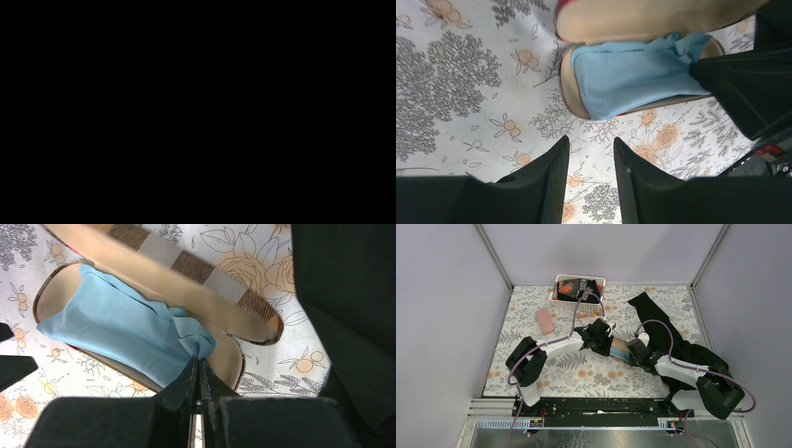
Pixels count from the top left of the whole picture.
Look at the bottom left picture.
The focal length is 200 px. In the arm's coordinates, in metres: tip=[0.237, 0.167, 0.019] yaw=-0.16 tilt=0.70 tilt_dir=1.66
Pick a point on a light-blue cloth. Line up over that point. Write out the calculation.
Light-blue cloth: pixel (126, 331)
Where the gripper would land: (203, 357)
Offset right in the picture ≈ -0.054 m
Offset up in the picture ≈ 0.024 m
Picture right, in the arm's axes = (cos(yaw), sin(yaw)) = (cos(-0.16), sin(-0.16)) = (0.987, -0.159)
Picture up, in the arm's axes = (-sin(yaw), cos(yaw)) = (0.159, 0.987)
Move = offset right * picture right + offset up * picture up = -0.054 * (0.987, -0.159) + 0.024 * (0.159, 0.987) = (-0.049, 0.032) m
New position = tip + move = (0.237, 0.167) + (-0.049, 0.032) = (0.188, 0.199) m
Distance to move = sqrt((-0.049)^2 + 0.032^2) = 0.059 m
Lined up before the move (within 0.02 m)? 0.059 >= 0.02, so no
